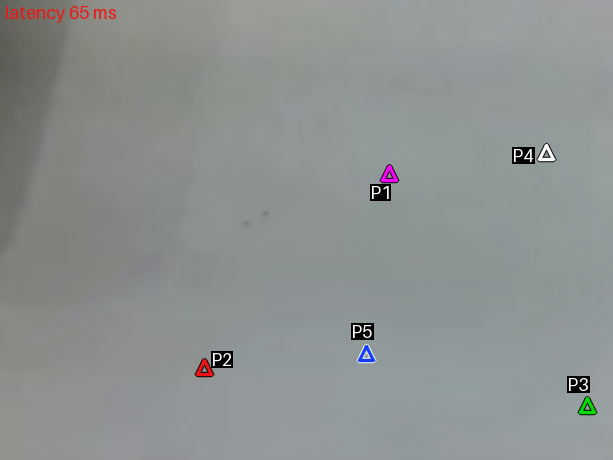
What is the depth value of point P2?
approximately 43.7 cm
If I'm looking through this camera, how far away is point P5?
approximately 43.7 cm
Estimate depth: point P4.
approximately 47.2 cm
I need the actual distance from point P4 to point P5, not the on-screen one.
approximately 11.5 cm
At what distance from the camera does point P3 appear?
approximately 42.5 cm
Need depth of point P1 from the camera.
approximately 47.0 cm
